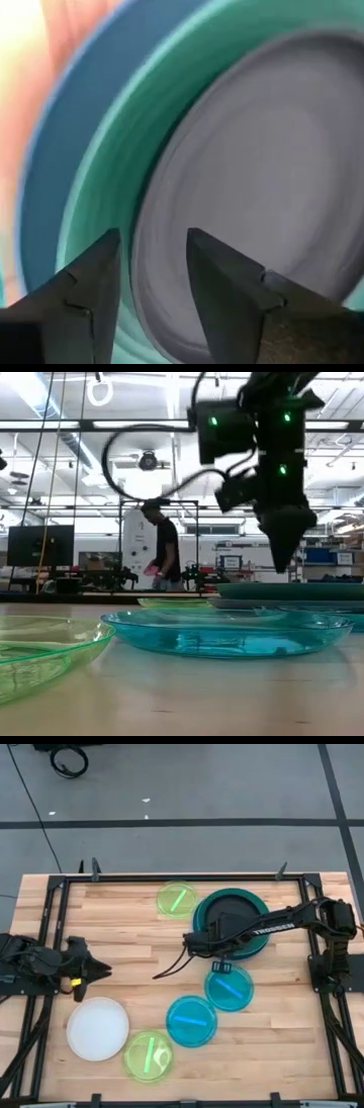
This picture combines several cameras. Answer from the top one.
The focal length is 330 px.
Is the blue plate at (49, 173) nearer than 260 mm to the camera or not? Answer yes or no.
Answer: Yes
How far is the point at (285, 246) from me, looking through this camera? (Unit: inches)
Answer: 8.8 in
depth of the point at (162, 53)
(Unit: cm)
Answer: 12.4 cm
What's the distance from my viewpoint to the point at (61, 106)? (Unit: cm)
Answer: 12.6 cm
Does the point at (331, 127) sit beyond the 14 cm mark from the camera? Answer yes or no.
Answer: Yes
